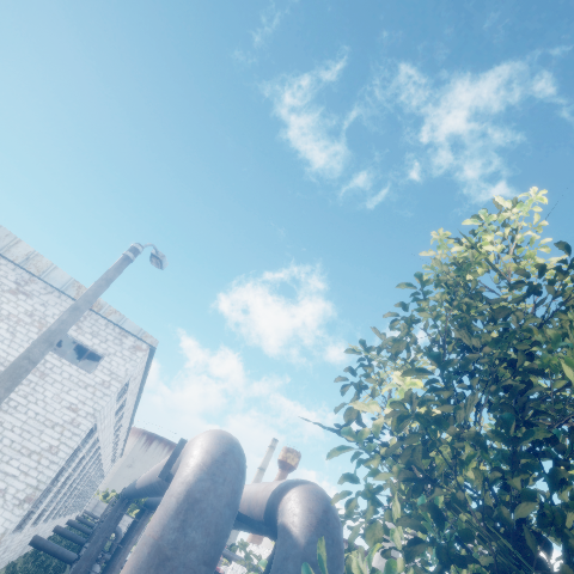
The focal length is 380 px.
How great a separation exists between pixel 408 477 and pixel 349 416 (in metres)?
2.03

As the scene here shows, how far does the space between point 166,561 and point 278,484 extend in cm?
170

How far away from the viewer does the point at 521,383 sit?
296 centimetres

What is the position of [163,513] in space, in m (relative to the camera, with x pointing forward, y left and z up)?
(2.72, 0.88, -1.63)

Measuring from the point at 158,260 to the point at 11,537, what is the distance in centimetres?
1475

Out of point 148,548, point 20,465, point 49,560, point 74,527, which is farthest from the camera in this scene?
point 74,527

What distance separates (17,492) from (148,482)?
1305cm

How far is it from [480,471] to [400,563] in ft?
2.24

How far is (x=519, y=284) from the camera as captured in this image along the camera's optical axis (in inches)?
129

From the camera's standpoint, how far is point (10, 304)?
18.4 metres

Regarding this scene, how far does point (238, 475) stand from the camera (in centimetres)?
311

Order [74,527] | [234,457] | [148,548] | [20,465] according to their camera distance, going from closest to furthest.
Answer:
[148,548] → [234,457] → [20,465] → [74,527]

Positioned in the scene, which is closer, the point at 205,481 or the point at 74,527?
the point at 205,481

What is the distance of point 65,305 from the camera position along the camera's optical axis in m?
19.3

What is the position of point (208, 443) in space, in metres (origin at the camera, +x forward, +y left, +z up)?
(3.30, 0.67, -1.36)

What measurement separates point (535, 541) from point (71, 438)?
19363mm

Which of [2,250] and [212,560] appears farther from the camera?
[2,250]

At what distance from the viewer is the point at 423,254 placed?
198 inches

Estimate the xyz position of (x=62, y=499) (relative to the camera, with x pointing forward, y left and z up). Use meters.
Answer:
(25.93, 15.04, -14.41)

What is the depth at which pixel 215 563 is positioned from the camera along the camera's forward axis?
2.67 metres

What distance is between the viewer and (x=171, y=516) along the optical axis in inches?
105

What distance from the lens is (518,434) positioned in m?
2.10

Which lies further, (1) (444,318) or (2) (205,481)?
(1) (444,318)
